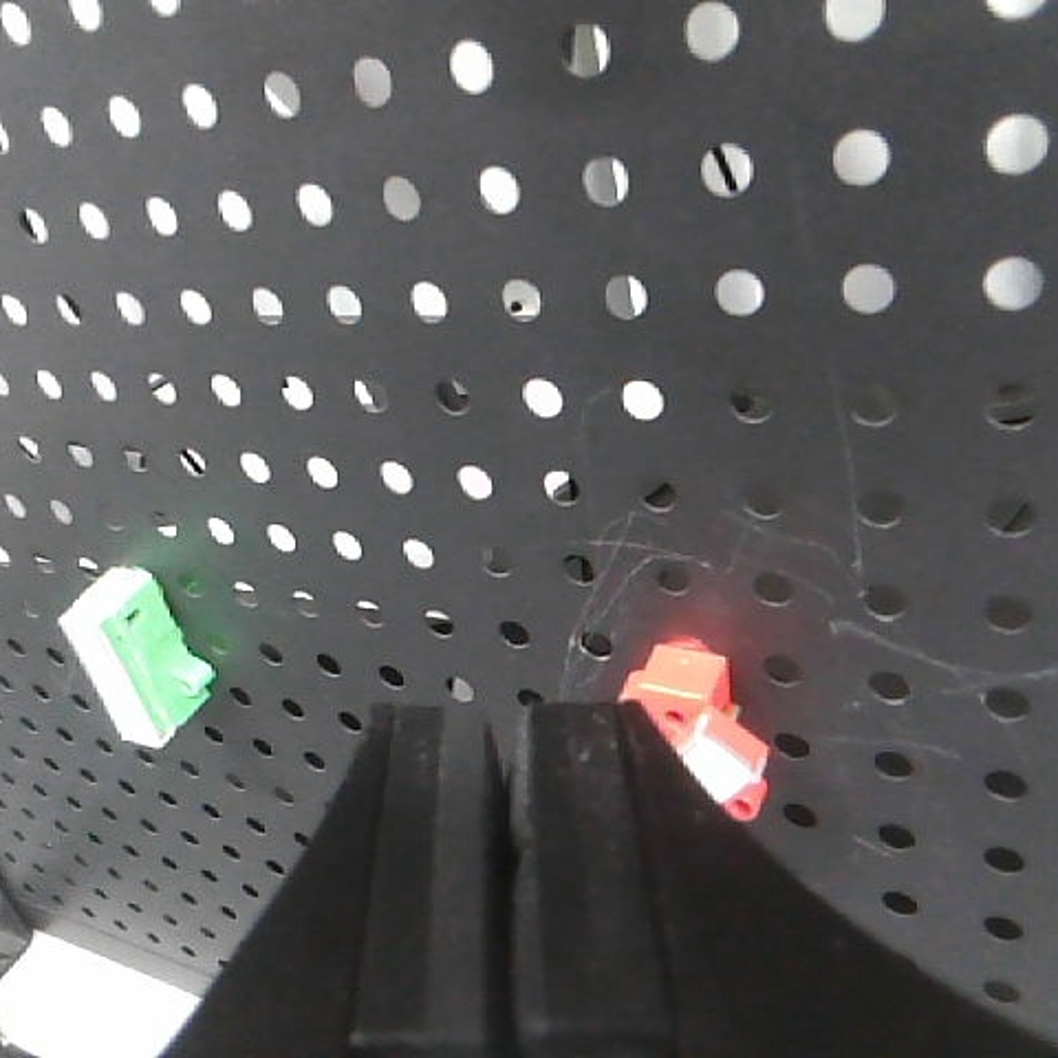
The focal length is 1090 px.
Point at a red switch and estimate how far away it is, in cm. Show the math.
Position in the image: (684, 684)
Edges: (651, 657), (764, 775)
Size in the image = √((764 − 651)² + (775 − 657)²) = 163 px
Physical size ≈ 2.8 cm
Distance from the camera = focal length × physical size / size in the image = 1090 × 2.8 / 163 = 18.7 cm
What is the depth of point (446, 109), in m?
0.151
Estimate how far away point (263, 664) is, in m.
0.246
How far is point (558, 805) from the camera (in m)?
0.088
